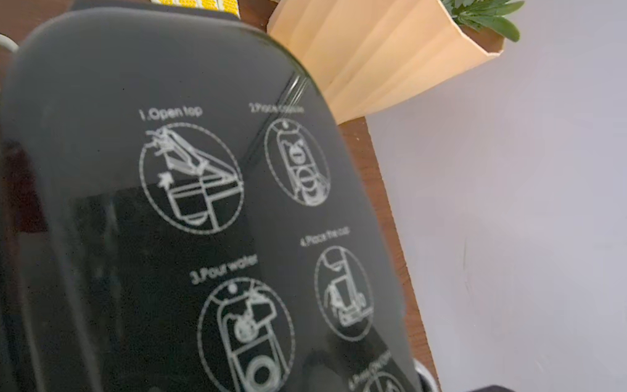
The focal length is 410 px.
In this photo, of the point at x=206, y=142 and the point at x=467, y=126, the more distant one is the point at x=467, y=126.
The difference in camera distance, the point at x=462, y=335 minus the point at x=602, y=304, is 0.077 meters.
From where the picture was taken, the point at x=506, y=138 is about 0.540 meters away.
In the depth comparison of the point at x=305, y=36 and the point at x=370, y=168, the closer one is the point at x=305, y=36.
